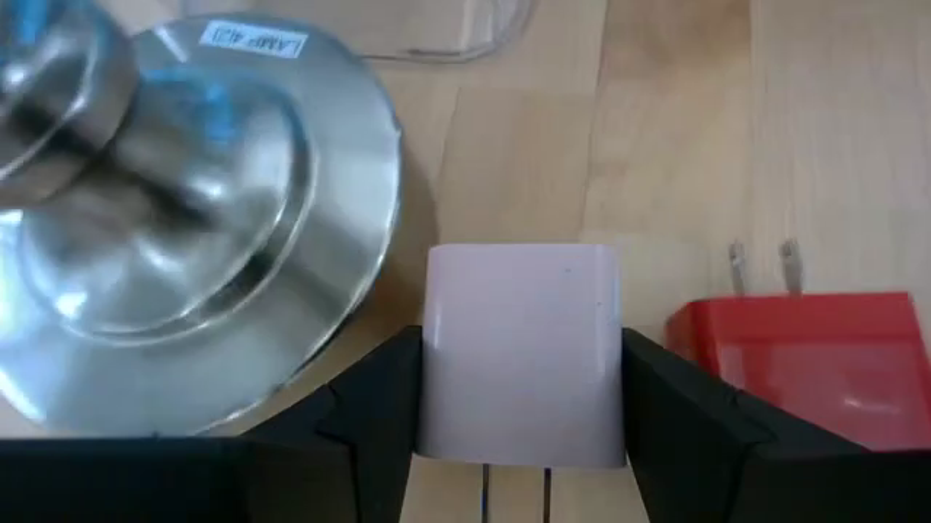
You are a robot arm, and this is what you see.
Hey, how wide's the white plug-in charger block at (520,356)? Roughly is fine. Say it as you would aloud. Answer: Thirty-nine millimetres
Find the distance between the red charger block at (800,362) and the camera. Roughly is fine. Say it as you would aloud. Answer: Ninety-seven millimetres
What distance is the white plug-in charger block at (520,356) from the camera at? Roughly is fine. Say it as you would aloud. Answer: Ninety-two millimetres
